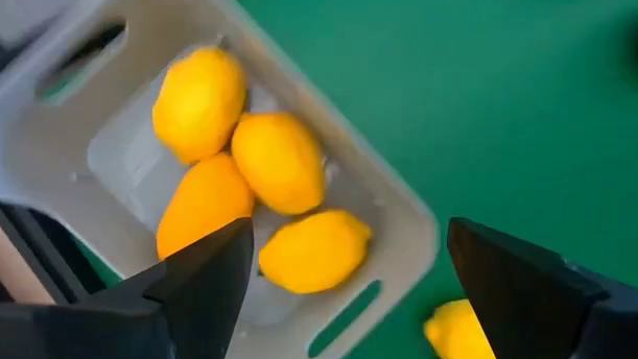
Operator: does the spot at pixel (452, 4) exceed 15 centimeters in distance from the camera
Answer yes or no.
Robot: yes
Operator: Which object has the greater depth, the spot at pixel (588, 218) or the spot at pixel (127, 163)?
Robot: the spot at pixel (588, 218)
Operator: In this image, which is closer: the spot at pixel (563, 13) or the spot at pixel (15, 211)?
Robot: the spot at pixel (15, 211)
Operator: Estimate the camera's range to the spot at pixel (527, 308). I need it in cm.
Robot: 7.1 centimeters
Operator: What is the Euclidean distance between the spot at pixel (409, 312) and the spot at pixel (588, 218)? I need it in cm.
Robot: 16.2 centimeters
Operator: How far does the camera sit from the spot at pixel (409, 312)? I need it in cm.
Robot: 25.7 centimeters
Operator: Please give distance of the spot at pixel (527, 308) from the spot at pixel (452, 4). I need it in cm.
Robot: 24.4 centimeters
